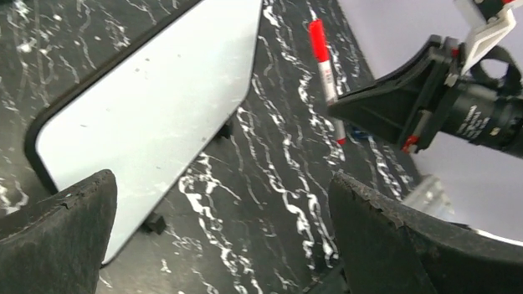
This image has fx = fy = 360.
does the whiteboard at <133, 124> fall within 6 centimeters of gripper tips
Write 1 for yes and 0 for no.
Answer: 0
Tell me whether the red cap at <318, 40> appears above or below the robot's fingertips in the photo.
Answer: In the photo, the red cap at <318, 40> is above the robot's fingertips.
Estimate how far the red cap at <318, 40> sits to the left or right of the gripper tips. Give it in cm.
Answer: About 9.5 centimeters right, I think.
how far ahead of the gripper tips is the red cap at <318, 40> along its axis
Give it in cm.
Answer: Around 22.6 centimeters to go.
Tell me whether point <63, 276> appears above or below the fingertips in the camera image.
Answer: In the camera image, point <63, 276> is below the fingertips.
